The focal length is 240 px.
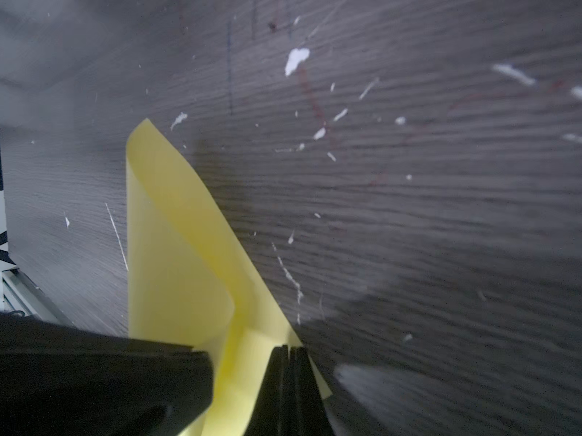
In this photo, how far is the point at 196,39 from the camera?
0.388 ft

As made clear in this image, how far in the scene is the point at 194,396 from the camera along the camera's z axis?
8.0cm

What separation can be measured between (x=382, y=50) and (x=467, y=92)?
2.7 cm

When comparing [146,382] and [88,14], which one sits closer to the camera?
[146,382]

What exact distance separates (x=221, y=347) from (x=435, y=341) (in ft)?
0.27

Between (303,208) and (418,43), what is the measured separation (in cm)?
5.8

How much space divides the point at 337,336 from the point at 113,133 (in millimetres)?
187

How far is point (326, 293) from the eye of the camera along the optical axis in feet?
0.29

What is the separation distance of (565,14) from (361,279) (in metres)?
0.08

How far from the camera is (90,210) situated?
0.661ft

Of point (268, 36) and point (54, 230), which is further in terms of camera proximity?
point (54, 230)

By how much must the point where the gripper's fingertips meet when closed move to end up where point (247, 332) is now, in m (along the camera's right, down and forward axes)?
(-0.021, -0.006, 0.009)

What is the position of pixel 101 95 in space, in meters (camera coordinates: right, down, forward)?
(-0.135, -0.082, 0.178)

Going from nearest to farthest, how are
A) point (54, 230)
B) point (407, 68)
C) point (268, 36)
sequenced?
1. point (407, 68)
2. point (268, 36)
3. point (54, 230)

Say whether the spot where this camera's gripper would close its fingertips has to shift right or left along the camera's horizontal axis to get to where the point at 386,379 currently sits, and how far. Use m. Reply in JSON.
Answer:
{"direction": "right", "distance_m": 0.028}

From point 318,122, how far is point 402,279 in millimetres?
56

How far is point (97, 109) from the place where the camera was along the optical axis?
7.22 inches

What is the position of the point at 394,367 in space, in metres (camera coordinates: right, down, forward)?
(0.033, 0.044, 0.076)

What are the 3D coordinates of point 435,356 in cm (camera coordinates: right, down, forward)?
(4.2, 3.8, 6.9)

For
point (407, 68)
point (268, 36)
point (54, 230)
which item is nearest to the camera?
point (407, 68)

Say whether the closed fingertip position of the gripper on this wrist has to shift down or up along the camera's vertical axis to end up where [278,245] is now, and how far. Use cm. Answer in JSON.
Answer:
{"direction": "up", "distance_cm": 4.1}

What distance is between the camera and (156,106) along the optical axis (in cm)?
14.0

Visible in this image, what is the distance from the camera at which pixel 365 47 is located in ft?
0.25

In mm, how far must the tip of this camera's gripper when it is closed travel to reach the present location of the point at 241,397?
33

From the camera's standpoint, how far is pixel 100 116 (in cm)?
18.0

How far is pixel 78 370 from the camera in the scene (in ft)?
0.20

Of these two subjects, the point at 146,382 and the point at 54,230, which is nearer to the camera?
the point at 146,382
